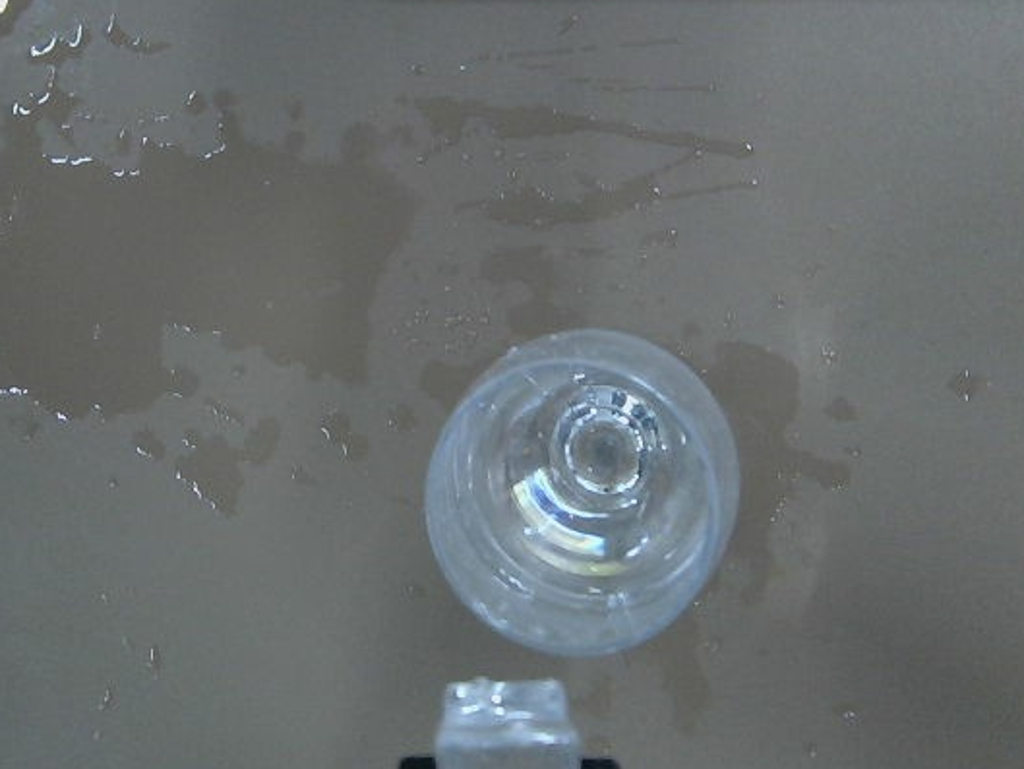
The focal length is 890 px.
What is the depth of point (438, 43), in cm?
40.5
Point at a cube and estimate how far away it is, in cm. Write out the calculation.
Position in the image: (510, 721)
Endpoints: (436, 733), (577, 733)
Span in pixels = 577 − 436 = 141 px
Physical span ≈ 2.6 cm
Distance = focal length × physical span ÷ span in pixels = 890 × 2.6 ÷ 141 = 16.4 cm
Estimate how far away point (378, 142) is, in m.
0.411
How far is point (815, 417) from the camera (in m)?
0.357
